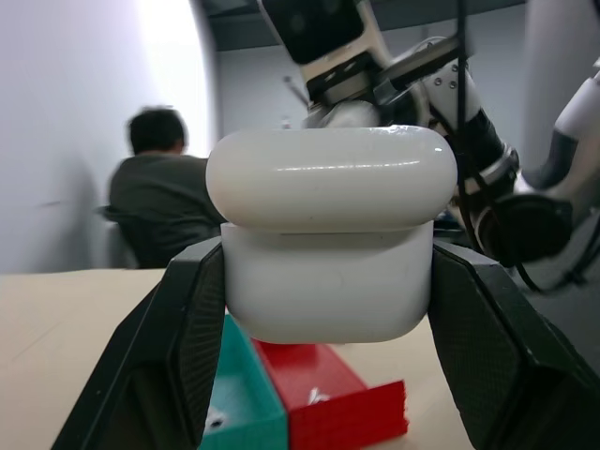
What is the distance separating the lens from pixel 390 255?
0.08 m

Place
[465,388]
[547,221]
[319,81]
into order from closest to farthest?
[465,388] < [319,81] < [547,221]

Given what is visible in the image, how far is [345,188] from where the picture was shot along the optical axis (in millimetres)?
74

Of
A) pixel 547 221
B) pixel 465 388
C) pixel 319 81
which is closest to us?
pixel 465 388

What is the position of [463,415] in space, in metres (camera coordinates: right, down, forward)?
(0.035, 0.039, 0.074)

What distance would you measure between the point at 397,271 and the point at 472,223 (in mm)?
265

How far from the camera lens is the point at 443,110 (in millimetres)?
228

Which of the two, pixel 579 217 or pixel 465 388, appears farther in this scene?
pixel 579 217

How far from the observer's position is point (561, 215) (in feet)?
0.96

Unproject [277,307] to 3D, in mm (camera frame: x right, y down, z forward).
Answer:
(-4, 19, 86)

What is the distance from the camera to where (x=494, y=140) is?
28.0 cm

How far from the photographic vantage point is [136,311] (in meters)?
0.07

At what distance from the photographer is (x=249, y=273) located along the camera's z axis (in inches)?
3.38

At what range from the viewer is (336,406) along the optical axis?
0.714 feet

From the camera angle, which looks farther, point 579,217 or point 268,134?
point 579,217

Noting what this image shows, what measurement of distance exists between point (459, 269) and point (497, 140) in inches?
9.90

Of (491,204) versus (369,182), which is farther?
(491,204)

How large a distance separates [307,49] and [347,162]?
137mm

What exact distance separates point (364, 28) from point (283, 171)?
144 mm

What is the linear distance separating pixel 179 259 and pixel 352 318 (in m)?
0.04

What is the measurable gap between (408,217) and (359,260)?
0.01 m

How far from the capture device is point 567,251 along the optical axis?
30.1cm

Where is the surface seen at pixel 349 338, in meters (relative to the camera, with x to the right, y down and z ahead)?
(0.013, 0.027, 0.087)
